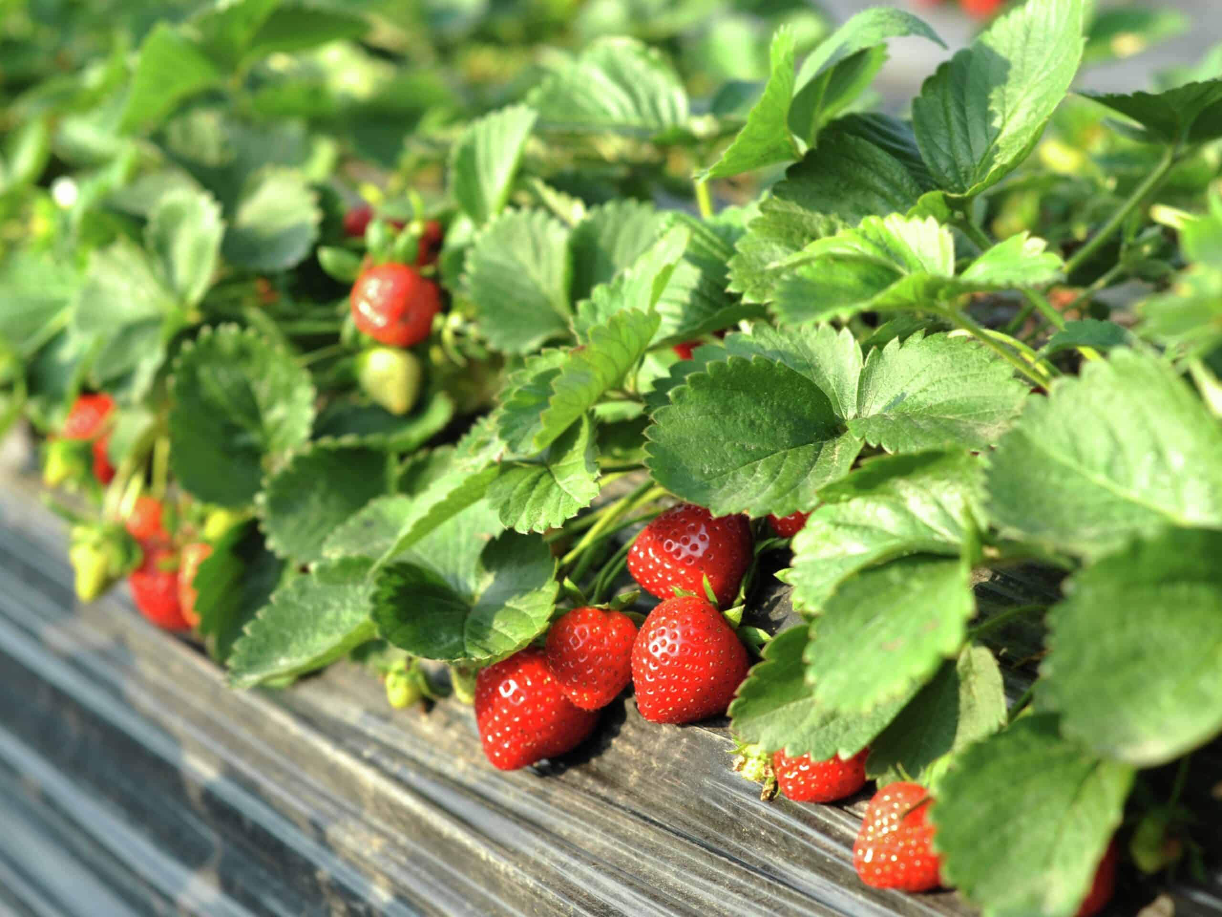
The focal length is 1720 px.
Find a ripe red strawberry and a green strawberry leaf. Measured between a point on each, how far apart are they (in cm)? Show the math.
Ripe red strawberry: at (686, 662), depth ≈ 47.7 cm
Green strawberry leaf: at (884, 520), depth ≈ 43.3 cm
Difference across the image ≈ 6.3 cm
Depth difference = 47.7 - 43.3 = 4.4 cm
Distance = sqrt(difference across the image^2 + depth difference^2) = sqrt(6.3^2 + 4.4^2) = 7.7 cm
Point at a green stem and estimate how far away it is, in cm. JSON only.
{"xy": [1123, 212], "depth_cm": 53.4}
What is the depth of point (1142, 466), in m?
0.398
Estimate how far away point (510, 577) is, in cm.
52.3
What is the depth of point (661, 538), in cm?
50.2
